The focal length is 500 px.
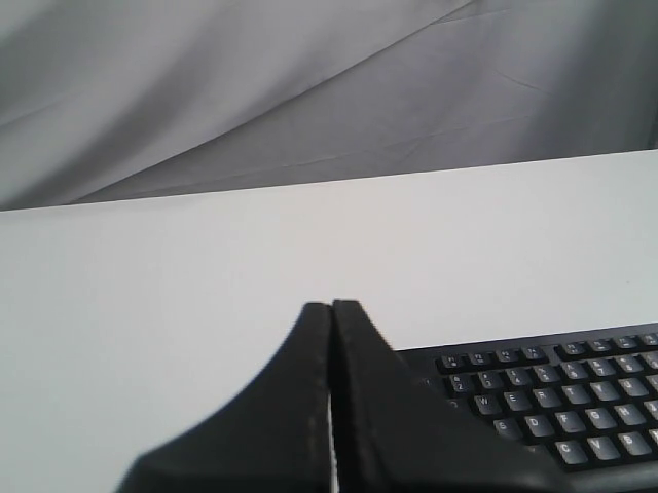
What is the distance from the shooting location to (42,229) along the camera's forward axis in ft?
1.850

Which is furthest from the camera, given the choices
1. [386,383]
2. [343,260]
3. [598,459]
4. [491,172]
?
[491,172]

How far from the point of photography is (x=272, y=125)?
3.169ft

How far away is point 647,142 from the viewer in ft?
3.587

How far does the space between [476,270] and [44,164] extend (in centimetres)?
75.5

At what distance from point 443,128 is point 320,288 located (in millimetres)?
688

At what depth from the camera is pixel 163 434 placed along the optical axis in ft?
1.090

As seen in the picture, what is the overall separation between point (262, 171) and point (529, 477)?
974 millimetres

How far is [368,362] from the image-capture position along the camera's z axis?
0.089 m

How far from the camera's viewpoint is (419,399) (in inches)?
3.03

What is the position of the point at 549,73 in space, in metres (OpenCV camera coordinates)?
(0.439, -0.297, 1.009)

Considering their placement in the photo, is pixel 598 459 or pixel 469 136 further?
pixel 469 136

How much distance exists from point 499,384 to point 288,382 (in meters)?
0.286

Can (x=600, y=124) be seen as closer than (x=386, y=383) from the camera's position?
No

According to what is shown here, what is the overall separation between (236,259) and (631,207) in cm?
42.2

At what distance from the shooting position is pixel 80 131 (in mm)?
864

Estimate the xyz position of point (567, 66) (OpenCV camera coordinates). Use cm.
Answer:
(47.0, -30.9, 100.2)

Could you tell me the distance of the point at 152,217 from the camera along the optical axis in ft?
1.887

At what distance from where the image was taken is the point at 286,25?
33.78 inches

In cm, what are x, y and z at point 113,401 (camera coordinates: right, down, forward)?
(-14.9, 12.4, 35.8)

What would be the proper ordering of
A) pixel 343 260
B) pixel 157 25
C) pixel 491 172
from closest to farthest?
pixel 343 260 < pixel 491 172 < pixel 157 25

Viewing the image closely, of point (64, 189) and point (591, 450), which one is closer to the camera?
point (591, 450)

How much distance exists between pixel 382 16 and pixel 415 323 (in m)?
0.655
